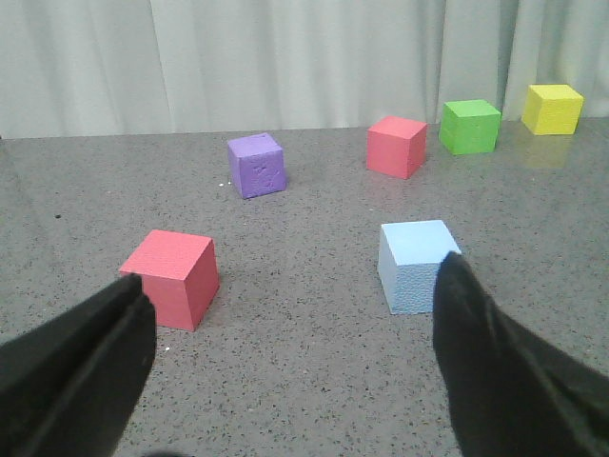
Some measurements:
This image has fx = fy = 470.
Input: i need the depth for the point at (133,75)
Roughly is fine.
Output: 733 mm
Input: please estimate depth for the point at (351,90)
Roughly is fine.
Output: 754 mm
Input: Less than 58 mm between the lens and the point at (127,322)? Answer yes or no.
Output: no
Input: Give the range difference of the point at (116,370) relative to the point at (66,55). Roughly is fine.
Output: -630 mm
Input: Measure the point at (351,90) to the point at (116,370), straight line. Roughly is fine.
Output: 710 mm
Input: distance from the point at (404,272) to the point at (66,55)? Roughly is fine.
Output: 622 mm
